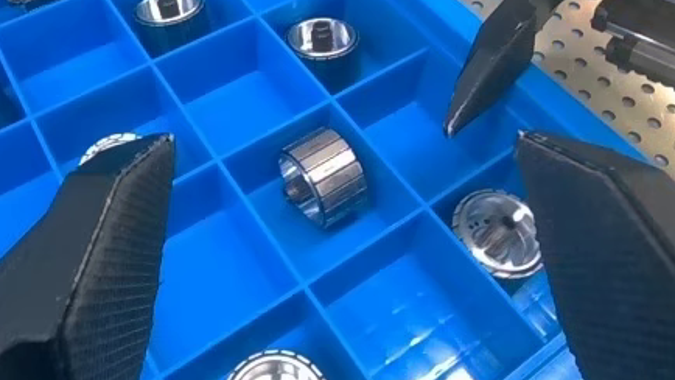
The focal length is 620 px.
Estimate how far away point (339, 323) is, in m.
0.22
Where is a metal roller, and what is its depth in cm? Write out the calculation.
Pixel: (319, 165)
Opposite edges: (299, 141), (344, 216)
Span in pixels = sqrt((344 - 299)**2 + (216 - 141)**2) = 87 px
True span ~ 3.3 cm
Distance from the camera = focal length * true span / span in pixels = 620 * 3.3 / 87 = 23.5 cm
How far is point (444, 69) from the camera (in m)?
0.25
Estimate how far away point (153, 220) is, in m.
0.09
